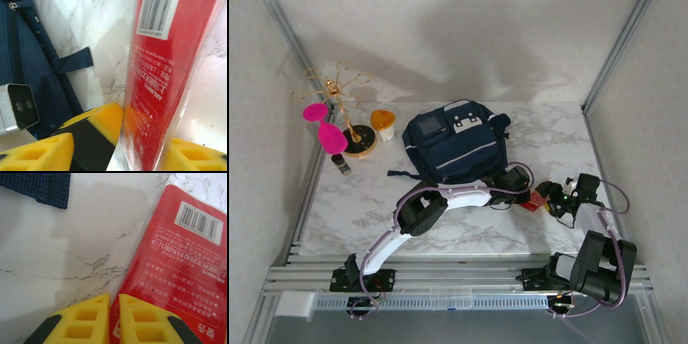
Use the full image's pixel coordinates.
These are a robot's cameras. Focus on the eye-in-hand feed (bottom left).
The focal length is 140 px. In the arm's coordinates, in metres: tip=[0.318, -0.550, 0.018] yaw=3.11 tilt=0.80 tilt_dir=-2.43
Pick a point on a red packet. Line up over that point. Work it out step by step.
Red packet: pixel (173, 265)
Going straight down, the gripper lands at: (114, 301)
Offset right in the image ~ 0.040 m
Offset up in the image ~ 0.024 m
Image right, in the arm's axes = (cos(yaw), sin(yaw)) = (cos(3.11), sin(3.11)) = (-1.000, 0.032)
Image up, in the arm's axes = (-sin(yaw), cos(yaw)) = (-0.032, -1.000)
Move = offset right * image right + offset up * image up = 0.040 * (-1.000, 0.032) + 0.024 * (-0.032, -1.000) = (-0.041, -0.023) m
New position = tip + move = (0.318, -0.550) + (-0.041, -0.023) = (0.277, -0.573) m
Length of the move = sqrt((-0.041)**2 + (-0.023)**2) = 0.047 m
Lined up before moving (within 0.02 m)? 0.047 >= 0.02, so no
